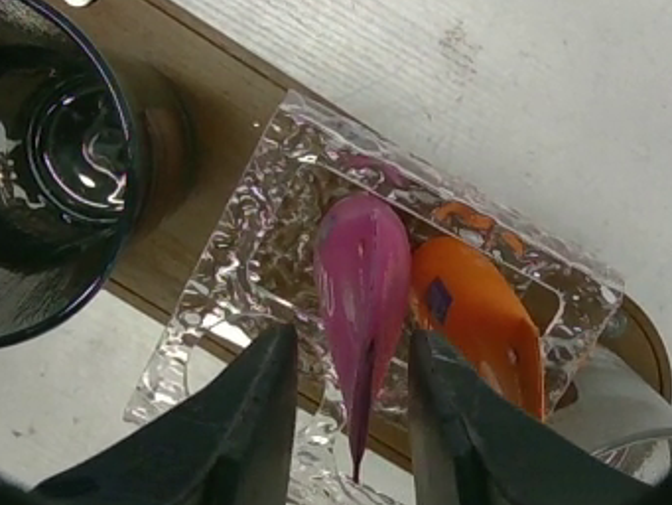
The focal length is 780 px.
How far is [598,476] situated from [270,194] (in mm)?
131

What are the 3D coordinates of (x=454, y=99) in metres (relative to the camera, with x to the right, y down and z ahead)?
(0.045, -0.058, 0.295)

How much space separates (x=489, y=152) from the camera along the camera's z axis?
298 millimetres

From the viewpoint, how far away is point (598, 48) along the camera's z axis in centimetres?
29.0

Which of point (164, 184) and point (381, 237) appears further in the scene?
point (164, 184)

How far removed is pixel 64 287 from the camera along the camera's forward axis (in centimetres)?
18.8

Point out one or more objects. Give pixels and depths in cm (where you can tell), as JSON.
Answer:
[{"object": "orange toothpaste tube", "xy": [487, 328], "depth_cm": 14.9}, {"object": "magenta tube", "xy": [363, 292], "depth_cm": 13.1}, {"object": "clear ribbed holder", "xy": [231, 312]}, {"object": "dark-brown wooden tray", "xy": [180, 56], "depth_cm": 27.0}]

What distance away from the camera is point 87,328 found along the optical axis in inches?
12.44

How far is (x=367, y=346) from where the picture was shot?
129 millimetres

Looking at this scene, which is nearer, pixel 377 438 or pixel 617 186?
pixel 377 438

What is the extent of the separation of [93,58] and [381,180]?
0.235 feet

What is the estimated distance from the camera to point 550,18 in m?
0.288

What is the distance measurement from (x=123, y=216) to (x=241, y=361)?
0.213ft

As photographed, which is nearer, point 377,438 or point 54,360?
point 377,438

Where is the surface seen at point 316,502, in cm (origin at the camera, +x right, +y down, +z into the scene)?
(-0.5, 6.9, 21.6)

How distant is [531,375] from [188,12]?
0.191 m

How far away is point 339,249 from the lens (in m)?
0.140

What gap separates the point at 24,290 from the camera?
0.648 feet
